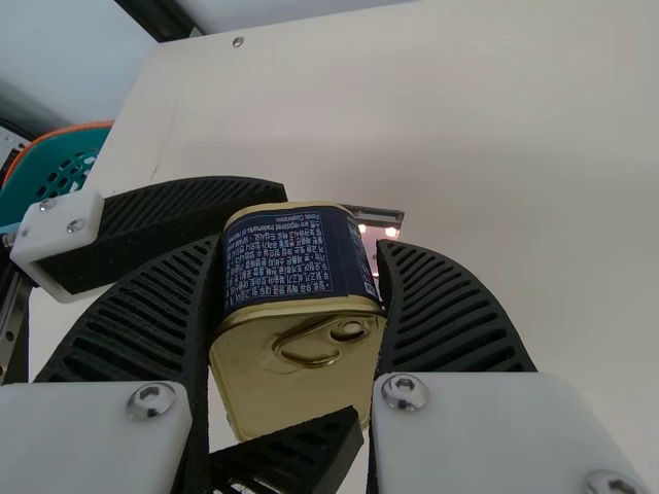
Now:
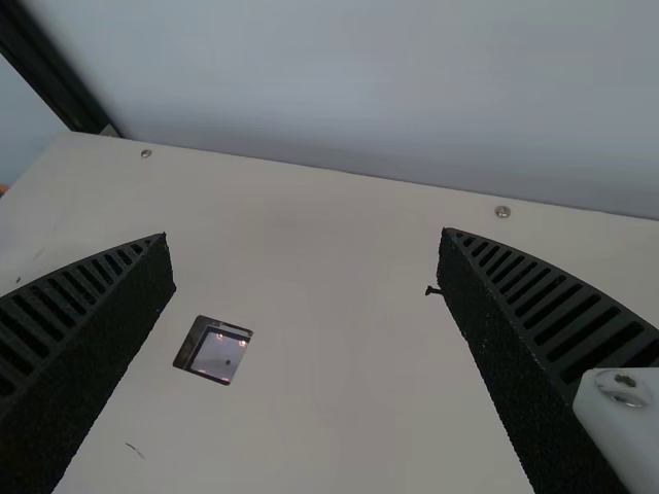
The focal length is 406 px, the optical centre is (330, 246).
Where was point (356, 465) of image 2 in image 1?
[585, 366]
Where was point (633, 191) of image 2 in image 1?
out of view
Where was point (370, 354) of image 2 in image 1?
[580, 217]
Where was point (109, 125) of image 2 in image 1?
[194, 27]
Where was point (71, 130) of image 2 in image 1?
[159, 41]
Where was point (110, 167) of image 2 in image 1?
[205, 67]
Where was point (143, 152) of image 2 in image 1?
[235, 41]
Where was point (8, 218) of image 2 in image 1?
[122, 144]
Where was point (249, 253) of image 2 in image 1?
[381, 121]
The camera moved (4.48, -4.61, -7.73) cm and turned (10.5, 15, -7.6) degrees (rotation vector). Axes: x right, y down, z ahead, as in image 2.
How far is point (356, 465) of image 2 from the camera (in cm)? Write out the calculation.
In image 1: (585, 366)
Lens distortion: small
Corrected for the turn = (585, 366) rotated by (-10.5, -15, 7.6) degrees = (447, 459)
Shift in x = 447 - 356 = 91 px
Pixels from centre = 447 - 330 = 117 px
Depth = (focal length * move right - pixels from centre * move ahead) / shift = (406 * 4.48 - 117 * (-7.73)) / 91 = (1818.88 - (-904.41)) / 91 = 2723.29 / 91 = 29.9 cm
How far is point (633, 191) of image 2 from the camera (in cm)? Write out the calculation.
In image 1: out of view, so can't triangulate
Depth ~ 39.6 cm
